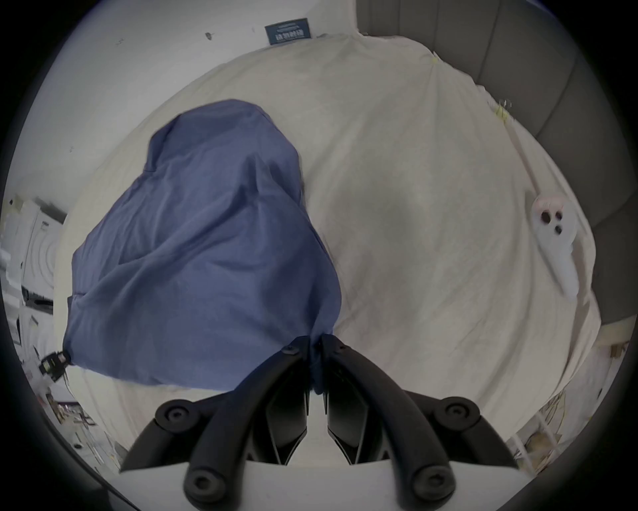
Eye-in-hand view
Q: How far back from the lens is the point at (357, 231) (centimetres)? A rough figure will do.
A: 14 cm
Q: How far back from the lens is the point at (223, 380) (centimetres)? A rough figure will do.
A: 13 cm
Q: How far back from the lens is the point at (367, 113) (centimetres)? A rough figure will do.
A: 17 cm
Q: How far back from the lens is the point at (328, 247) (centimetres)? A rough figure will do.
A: 14 cm
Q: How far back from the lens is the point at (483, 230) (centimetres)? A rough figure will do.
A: 13 cm
